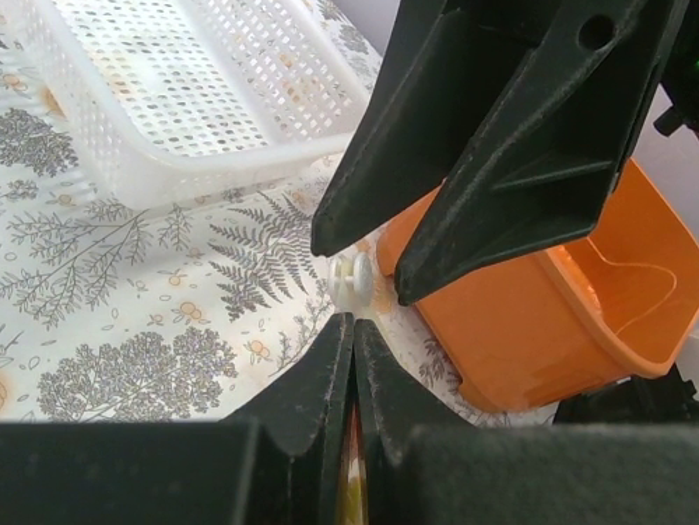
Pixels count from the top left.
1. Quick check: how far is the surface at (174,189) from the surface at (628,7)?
Taking depth into account, the surface at (174,189) and the surface at (628,7) are 33.1 cm apart.
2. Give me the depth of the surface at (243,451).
From the lens, the surface at (243,451) is about 3.3 cm away.
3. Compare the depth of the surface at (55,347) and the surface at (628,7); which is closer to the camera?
Between the surface at (55,347) and the surface at (628,7), the lens is nearest to the surface at (628,7).
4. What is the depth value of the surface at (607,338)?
Along the camera's viewing axis, the surface at (607,338) is 40.6 cm out.
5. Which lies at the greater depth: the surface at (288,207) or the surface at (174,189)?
Between the surface at (288,207) and the surface at (174,189), the greater distance from the camera belongs to the surface at (288,207).
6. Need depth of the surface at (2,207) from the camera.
From the viewpoint of this photo, the surface at (2,207) is 36.7 cm away.
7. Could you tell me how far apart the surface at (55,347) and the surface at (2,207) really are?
Measured point to point, the surface at (55,347) and the surface at (2,207) are 10.6 cm apart.
